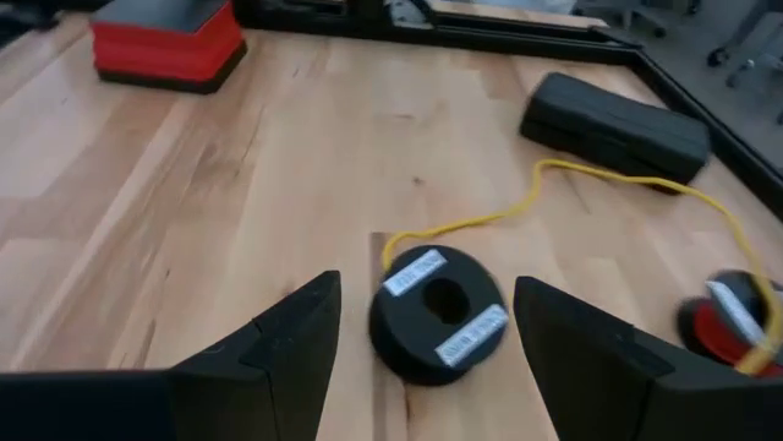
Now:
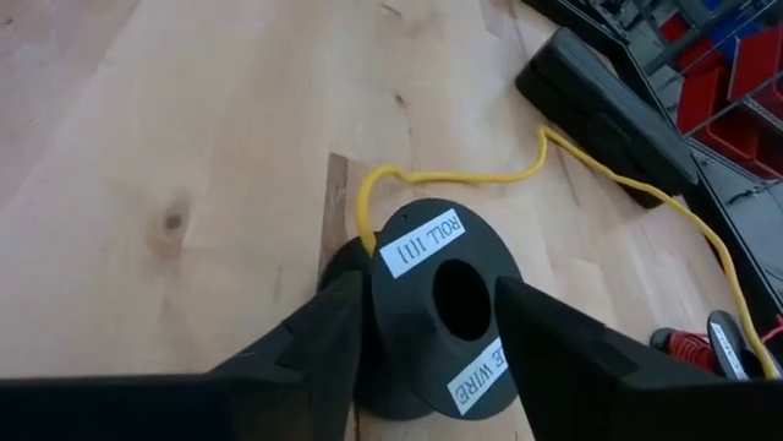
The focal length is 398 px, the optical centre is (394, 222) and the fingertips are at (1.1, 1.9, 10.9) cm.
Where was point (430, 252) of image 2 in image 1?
[418, 278]
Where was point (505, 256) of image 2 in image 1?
[480, 270]
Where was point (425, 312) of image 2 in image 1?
[417, 312]
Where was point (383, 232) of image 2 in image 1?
[388, 272]
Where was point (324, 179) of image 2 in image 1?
[367, 251]
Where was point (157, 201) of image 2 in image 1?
[277, 285]
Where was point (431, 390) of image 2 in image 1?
[422, 354]
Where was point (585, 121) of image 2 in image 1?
[581, 143]
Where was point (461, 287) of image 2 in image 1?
[450, 295]
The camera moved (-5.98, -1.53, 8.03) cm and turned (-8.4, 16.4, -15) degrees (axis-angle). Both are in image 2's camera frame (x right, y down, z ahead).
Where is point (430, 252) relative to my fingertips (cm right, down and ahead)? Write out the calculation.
Same point in image 1: (418, 278)
Lens distortion: small
Without the rotation = (418, 278) rotated by (8.4, -16.4, 15) degrees = (296, 210)
Disparity in x = 296 - 430 = -134 px
Pixels from centre = 296 - 394 = -98 px
Depth = (focal length * move right - pixels from centre * move ahead) / disparity = (398 * (-5.98) - (-98) * 8.03) / (-134) = (-2380.04 - (-786.94)) / (-134) = -1593.1 / (-134) = 11.9 cm
Right of the camera = (x - centre x) * depth / focal length = (430 - 394) * 11.9 / 398 = 1.1 cm
Down from the camera = (y - centre y) * depth / focal length = (252 - 222) * 11.9 / 398 = 0.9 cm
Offset = (right, down, depth) - fingertips = (1.1, 0.9, 11.9) - (1.1, 1.9, 10.9) = (0.0, -1.0, 1.0) cm
Between the fingers? maybe
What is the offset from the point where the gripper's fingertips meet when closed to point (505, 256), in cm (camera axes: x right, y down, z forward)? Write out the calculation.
Same point in image 1: (480, 270)
Lens distortion: small
Without the rotation = (480, 270) rotated by (8.4, -16.4, 15) degrees = (358, 217)
Disparity in x = 358 - 505 = -147 px
Pixels from centre = 358 - 394 = -36 px
Depth = (focal length * move right - pixels from centre * move ahead) / disparity = (398 * (-5.98) - (-36) * 8.03) / (-147) = (-2380.04 - (-289.08)) / (-147) = -2090.96 / (-147) = 14.2 cm
Right of the camera = (x - centre x) * depth / focal length = (505 - 394) * 14.2 / 398 = 4.0 cm
Down from the camera = (y - centre y) * depth / focal length = (256 - 222) * 14.2 / 398 = 1.2 cm
Offset = (right, down, depth) - fingertips = (4.0, 1.2, 14.2) - (1.1, 1.9, 10.9) = (2.9, -0.7, 3.3) cm
Between the fingers? no
